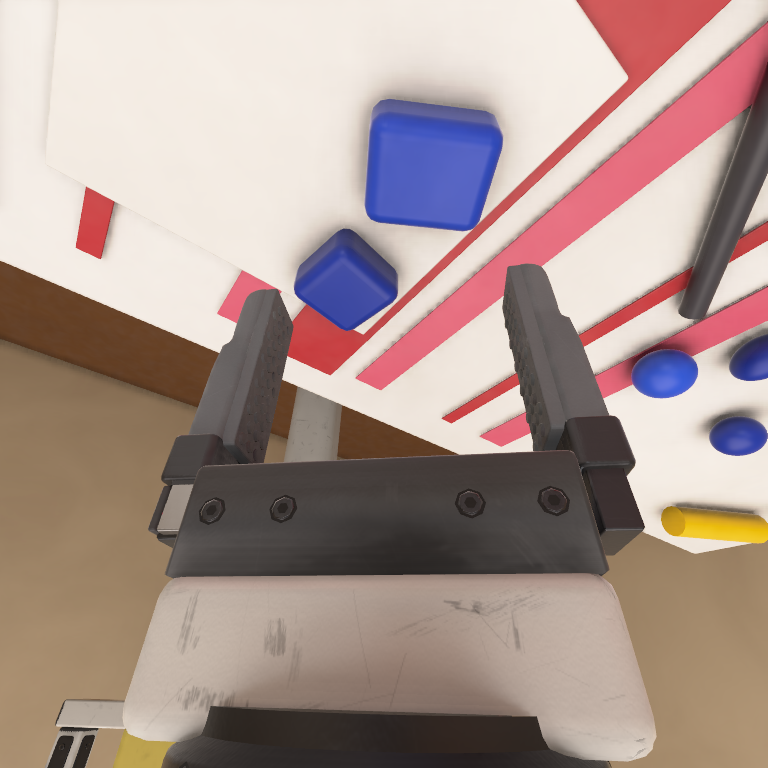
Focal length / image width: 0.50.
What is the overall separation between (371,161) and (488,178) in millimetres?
54

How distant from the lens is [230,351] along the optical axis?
10.9cm

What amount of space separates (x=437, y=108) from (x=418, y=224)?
0.160 ft

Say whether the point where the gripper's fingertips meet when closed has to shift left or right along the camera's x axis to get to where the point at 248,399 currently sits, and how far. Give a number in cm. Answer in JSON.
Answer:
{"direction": "left", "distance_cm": 3.6}

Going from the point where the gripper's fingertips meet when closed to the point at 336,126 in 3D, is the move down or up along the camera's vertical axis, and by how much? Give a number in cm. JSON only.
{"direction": "up", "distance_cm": 9.4}

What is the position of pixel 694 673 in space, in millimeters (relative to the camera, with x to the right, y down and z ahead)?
(990, 923, 1285)

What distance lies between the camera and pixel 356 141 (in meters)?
0.195

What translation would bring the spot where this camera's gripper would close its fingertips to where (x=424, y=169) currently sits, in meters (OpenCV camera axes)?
(0.016, -0.069, 0.054)

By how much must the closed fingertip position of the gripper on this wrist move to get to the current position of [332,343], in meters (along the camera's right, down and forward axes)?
(-0.042, -0.004, 0.184)

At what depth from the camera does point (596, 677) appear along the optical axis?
4.9 cm

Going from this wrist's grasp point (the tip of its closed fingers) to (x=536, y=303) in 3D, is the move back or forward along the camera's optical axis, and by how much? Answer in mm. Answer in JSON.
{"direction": "back", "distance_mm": 23}

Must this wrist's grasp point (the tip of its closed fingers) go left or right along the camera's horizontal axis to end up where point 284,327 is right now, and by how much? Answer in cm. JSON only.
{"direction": "left", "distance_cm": 3.4}

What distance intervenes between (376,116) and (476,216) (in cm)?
6.4

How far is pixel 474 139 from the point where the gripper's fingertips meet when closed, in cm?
9.6

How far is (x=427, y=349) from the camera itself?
1.034 ft

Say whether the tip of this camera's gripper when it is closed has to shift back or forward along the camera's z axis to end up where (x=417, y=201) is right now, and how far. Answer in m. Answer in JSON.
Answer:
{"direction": "forward", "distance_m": 0.066}

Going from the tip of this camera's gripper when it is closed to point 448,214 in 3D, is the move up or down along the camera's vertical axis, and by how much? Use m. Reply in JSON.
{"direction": "up", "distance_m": 0.056}

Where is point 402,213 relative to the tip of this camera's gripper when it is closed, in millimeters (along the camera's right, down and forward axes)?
(7, -57, 71)

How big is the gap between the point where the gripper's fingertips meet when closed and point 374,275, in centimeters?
11.0

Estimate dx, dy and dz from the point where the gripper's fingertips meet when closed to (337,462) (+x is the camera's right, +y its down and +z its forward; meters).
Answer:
(-0.011, 0.041, -0.054)
